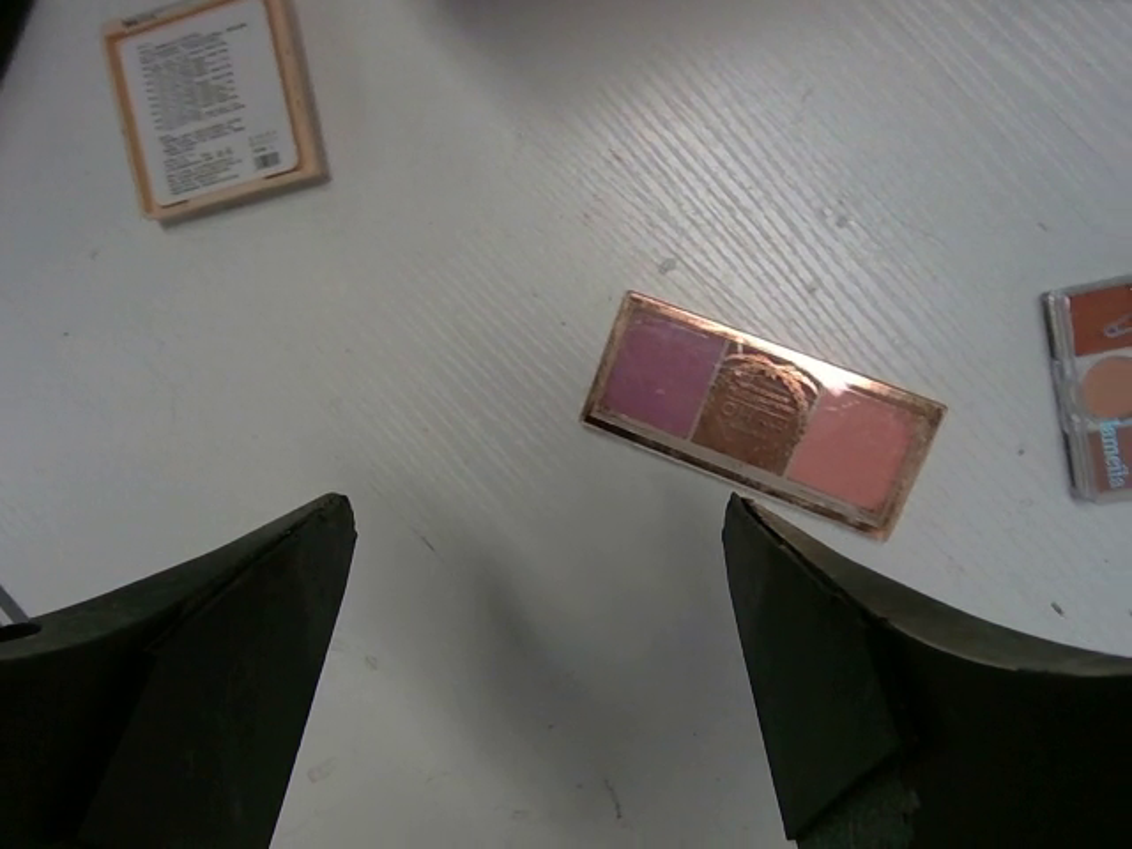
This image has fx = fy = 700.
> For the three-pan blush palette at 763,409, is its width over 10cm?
Nope.
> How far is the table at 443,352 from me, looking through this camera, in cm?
Roughly 24.5cm.
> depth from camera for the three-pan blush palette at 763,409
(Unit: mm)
Roughly 224mm.
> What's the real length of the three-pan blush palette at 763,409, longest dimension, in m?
Roughly 0.106m.
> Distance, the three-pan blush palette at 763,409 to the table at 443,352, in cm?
Roughly 11.1cm.
